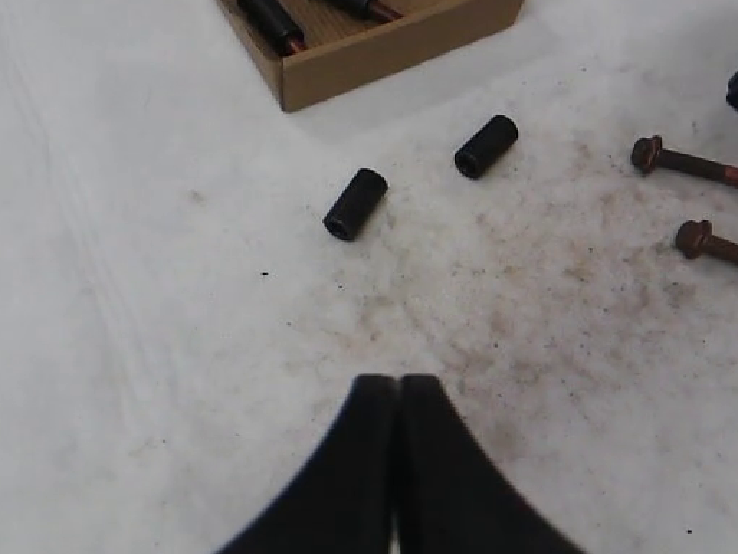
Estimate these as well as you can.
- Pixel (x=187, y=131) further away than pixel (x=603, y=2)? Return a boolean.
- False
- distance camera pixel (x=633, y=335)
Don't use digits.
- Three hundred thirty-five millimetres
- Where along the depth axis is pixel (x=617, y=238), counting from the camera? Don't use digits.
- Three hundred fifty-six millimetres
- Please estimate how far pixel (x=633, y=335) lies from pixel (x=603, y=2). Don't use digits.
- Two hundred fifteen millimetres
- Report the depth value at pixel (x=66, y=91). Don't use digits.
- Three hundred seventy-two millimetres
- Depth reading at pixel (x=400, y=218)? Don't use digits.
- Three hundred fifty-three millimetres
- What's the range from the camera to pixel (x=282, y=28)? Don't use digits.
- Three hundred seventy-eight millimetres
